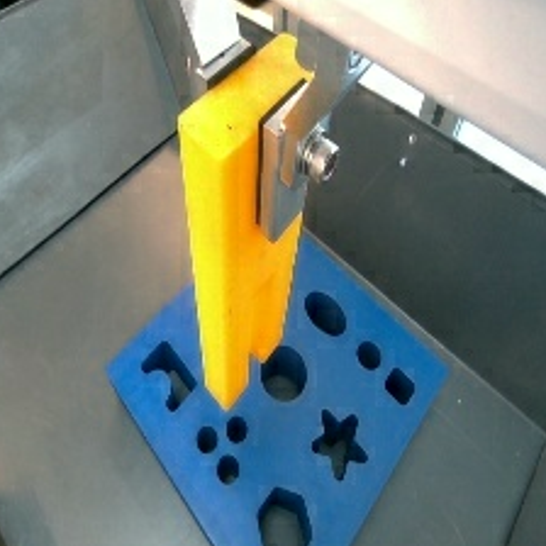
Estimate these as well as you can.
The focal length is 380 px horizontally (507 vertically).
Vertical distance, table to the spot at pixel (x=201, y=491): 2.0 inches
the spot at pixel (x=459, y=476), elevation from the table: 0.0 inches
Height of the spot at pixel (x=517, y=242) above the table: 4.4 inches
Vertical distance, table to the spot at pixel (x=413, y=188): 3.9 inches
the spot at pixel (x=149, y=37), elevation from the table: 3.3 inches
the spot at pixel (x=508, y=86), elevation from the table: 13.3 inches
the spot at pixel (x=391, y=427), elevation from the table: 1.9 inches
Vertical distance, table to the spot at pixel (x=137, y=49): 3.2 inches
